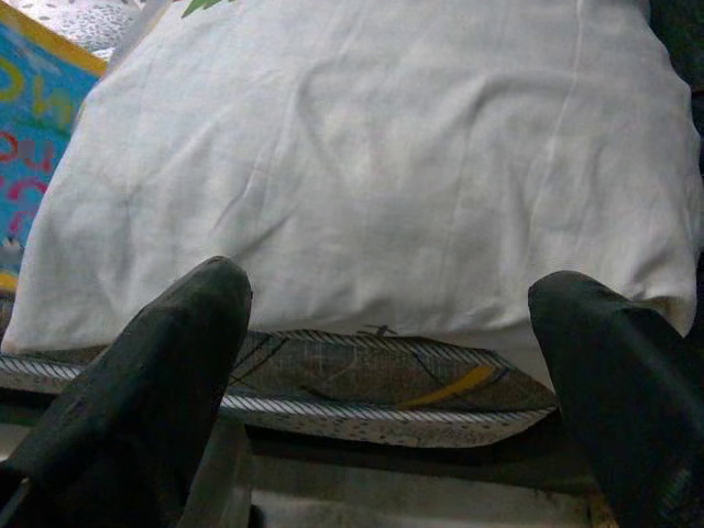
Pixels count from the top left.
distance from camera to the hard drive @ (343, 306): hard drive not visible
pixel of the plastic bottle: not in this picture
